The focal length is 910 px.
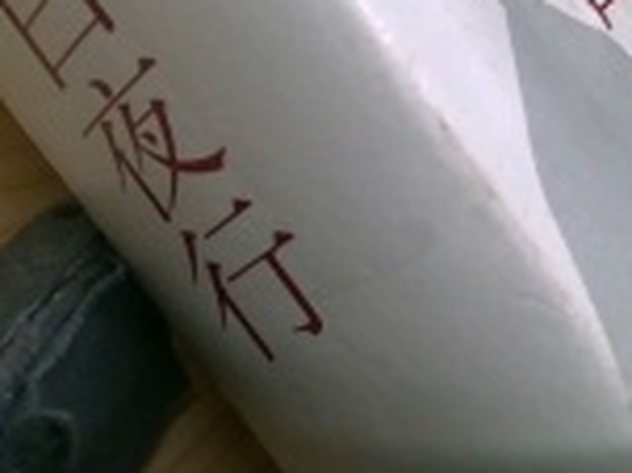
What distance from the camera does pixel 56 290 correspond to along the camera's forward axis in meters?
0.070

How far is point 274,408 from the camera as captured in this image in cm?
7.2

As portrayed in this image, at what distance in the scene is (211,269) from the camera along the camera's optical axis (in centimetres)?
6.9

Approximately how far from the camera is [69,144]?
71 mm

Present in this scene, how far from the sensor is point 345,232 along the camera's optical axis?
0.062 metres

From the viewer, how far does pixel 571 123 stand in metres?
0.072

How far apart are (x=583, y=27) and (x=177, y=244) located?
0.042 meters

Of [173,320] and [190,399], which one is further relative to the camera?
[190,399]

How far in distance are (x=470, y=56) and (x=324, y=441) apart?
3.1cm

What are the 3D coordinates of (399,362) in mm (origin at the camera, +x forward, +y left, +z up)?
(63, -6, -9)

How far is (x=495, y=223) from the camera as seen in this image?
61mm

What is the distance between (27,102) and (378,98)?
0.029 m

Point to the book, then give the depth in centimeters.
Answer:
(366,98), 6.0 centimeters

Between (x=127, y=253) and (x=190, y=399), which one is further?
(x=190, y=399)

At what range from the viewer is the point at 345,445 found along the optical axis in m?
0.069

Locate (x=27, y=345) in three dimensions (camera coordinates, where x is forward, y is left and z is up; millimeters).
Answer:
(66, 20, -7)

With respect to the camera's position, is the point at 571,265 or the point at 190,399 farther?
the point at 190,399

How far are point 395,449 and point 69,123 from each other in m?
0.034
